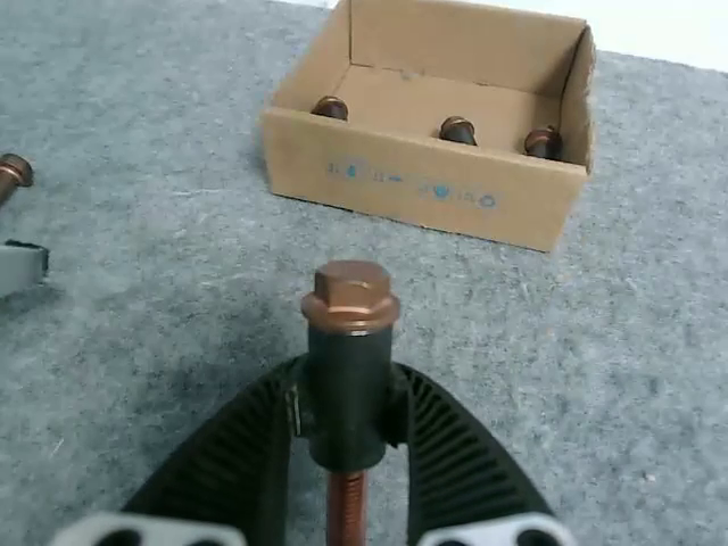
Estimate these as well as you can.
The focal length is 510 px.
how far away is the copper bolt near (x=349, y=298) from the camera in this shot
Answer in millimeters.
105 millimeters.
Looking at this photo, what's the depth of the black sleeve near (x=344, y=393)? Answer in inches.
4.3 inches.
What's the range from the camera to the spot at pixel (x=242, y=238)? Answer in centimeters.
25.6 centimeters.
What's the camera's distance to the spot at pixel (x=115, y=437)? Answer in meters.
0.188 meters.
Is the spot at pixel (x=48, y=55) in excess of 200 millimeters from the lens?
Yes.
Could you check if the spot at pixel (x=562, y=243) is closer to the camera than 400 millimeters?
Yes.
